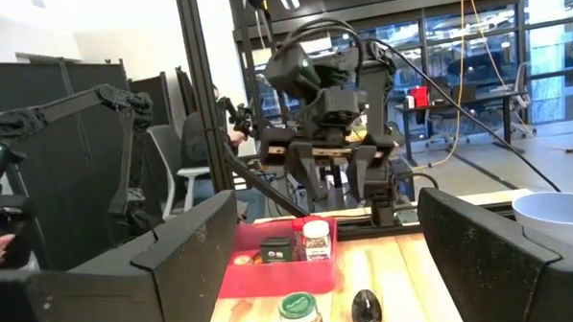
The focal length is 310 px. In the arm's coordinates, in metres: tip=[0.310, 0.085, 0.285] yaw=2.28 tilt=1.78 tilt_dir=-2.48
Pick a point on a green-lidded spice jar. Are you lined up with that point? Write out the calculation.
Green-lidded spice jar: at (295, 310)
Spot straight below the gripper: below the image
Gap right in the image ≈ -0.058 m
Gap up in the image ≈ 0.215 m
Image right, in the arm's axes = (cos(yaw), sin(yaw)) = (cos(2.28), sin(2.28)) = (-0.651, 0.759)
Image up, in the arm's axes = (-sin(yaw), cos(yaw)) = (-0.759, -0.651)
Move = gap right · image right + gap up · image up = -0.058 · (-0.651, 0.759) + 0.215 · (-0.759, -0.651) = (-0.125, -0.184) m
Goal = tip + move = (0.310, 0.085) + (-0.125, -0.184) = (0.185, -0.099) m
Distance to move = √((-0.125)² + (-0.184)²) = 0.222 m
Lined up (within 0.02 m)? 0.222 ≥ 0.02, so no
